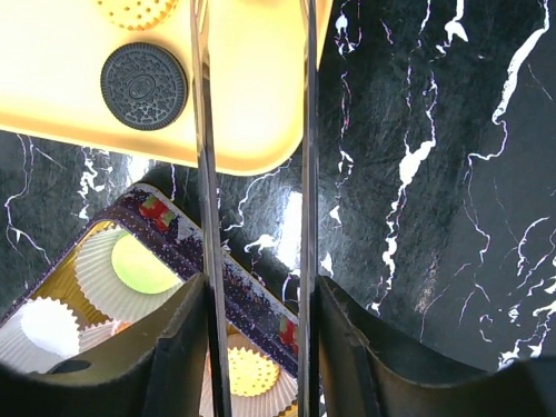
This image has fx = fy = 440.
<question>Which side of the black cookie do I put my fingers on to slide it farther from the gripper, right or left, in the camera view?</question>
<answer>right</answer>
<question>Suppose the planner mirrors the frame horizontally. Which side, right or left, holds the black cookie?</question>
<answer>right</answer>
